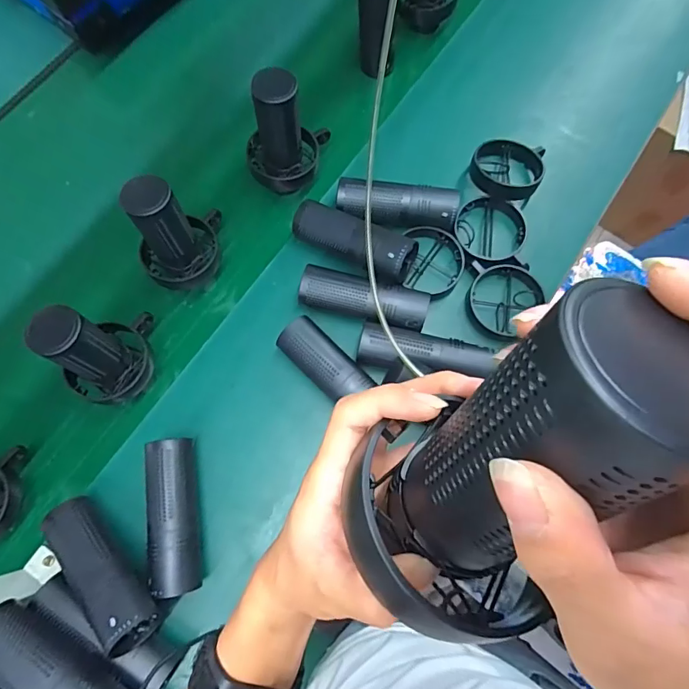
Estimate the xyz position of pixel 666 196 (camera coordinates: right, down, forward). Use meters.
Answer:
(0.905, -0.417, 1.268)

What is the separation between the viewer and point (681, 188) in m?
1.23

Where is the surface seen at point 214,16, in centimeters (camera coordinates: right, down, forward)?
(-23.5, -59.3, 81.6)

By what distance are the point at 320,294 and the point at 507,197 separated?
0.993 feet

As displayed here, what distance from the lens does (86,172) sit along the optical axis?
2.736 feet

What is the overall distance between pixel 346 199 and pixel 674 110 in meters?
1.10

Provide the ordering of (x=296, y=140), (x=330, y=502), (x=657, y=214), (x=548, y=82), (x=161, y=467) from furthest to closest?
(x=657, y=214)
(x=548, y=82)
(x=296, y=140)
(x=161, y=467)
(x=330, y=502)

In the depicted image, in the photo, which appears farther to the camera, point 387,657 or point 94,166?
point 94,166

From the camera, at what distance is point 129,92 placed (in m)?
0.82

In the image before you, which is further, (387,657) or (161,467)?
(161,467)

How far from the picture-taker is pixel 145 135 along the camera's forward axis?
854mm

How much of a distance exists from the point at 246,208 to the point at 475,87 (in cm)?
43.9

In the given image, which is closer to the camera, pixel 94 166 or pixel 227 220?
pixel 227 220

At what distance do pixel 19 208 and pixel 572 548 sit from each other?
0.97 m

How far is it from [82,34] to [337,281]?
616mm

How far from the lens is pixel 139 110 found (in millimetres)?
836

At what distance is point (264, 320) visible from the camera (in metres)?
0.62

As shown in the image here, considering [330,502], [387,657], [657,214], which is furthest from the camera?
[657,214]

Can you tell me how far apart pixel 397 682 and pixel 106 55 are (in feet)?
3.24

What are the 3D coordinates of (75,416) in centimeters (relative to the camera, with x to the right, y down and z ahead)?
(-34.6, 9.3, 58.1)

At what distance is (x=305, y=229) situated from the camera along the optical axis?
59.5 centimetres

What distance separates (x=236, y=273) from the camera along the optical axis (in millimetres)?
668

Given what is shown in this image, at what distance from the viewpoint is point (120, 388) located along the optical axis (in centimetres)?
55.2
